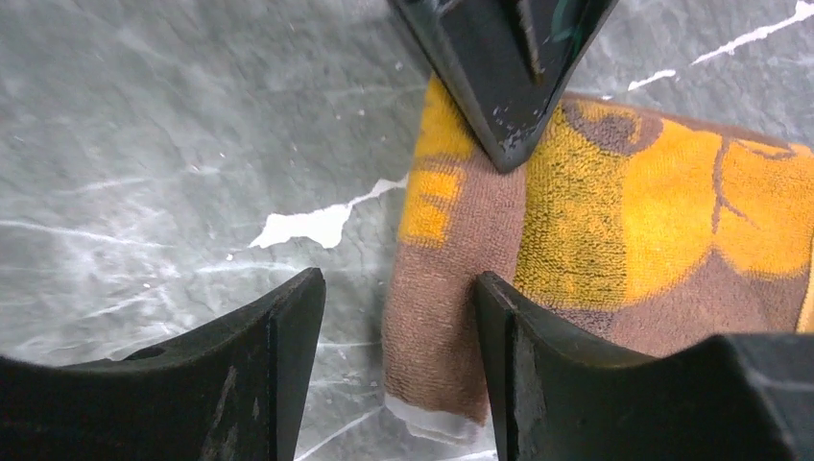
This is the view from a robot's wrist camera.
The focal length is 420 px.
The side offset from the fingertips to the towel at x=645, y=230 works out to 10.0 cm right.
